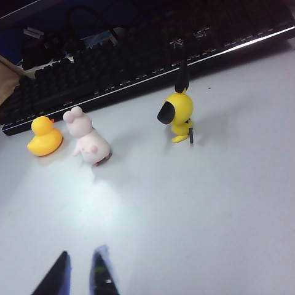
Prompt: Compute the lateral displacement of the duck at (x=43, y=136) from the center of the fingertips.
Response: 8.1 cm to the left

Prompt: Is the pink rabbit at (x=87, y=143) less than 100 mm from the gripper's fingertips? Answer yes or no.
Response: no

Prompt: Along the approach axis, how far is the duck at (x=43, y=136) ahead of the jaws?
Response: 26.4 cm

